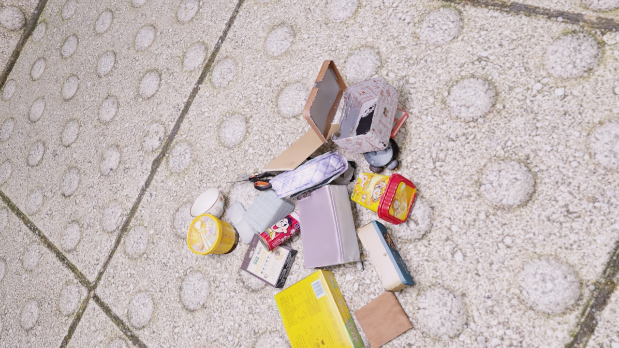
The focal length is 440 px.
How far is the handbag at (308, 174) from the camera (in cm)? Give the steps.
Opposite edges: (275, 192), (346, 158)
True size ≈ 20.6 cm
Size in pixels = √((346 − 275)² + (192 − 158)²) = 79 px
Distance from the camera = focal length × true size ÷ size in pixels = 440 × 20.6 ÷ 79 = 114.7 cm
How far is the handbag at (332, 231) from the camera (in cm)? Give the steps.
Opposite edges: (321, 187), (332, 265)
True size ≈ 20.4 cm
Size in pixels = √((332 − 321)² + (265 − 187)²) = 79 px
Distance from the camera = focal length × true size ÷ size in pixels = 440 × 20.4 ÷ 79 = 113.6 cm
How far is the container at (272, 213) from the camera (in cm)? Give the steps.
Opposite edges: (256, 230), (287, 199)
True size ≈ 12.2 cm
Size in pixels = √((287 − 256)² + (230 − 199)²) = 44 px
Distance from the camera = focal length × true size ÷ size in pixels = 440 × 12.2 ÷ 44 = 122.0 cm
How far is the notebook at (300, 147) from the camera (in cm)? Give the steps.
Opposite edges: (262, 170), (338, 124)
True size ≈ 23.9 cm
Size in pixels = √((338 − 262)² + (170 − 124)²) = 89 px
Distance from the camera = focal length × true size ÷ size in pixels = 440 × 23.9 ÷ 89 = 118.2 cm
